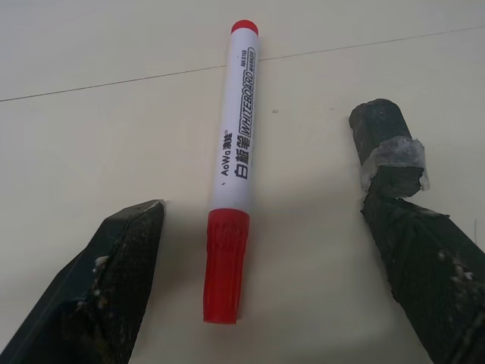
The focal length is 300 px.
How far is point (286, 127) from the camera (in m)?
0.122
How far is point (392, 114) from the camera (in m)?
0.105
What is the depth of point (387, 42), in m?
0.152
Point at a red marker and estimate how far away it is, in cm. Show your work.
Position in the image: (232, 171)
Endpoints: (216, 170), (250, 173)
Span in pixels = √((250 − 216)² + (173 − 170)²) = 34 px
True span ≈ 1.2 cm
Distance = focal length × true span ÷ span in pixels = 300 × 1.2 ÷ 34 = 10.6 cm
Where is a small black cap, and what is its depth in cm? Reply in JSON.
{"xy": [388, 147], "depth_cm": 9.5}
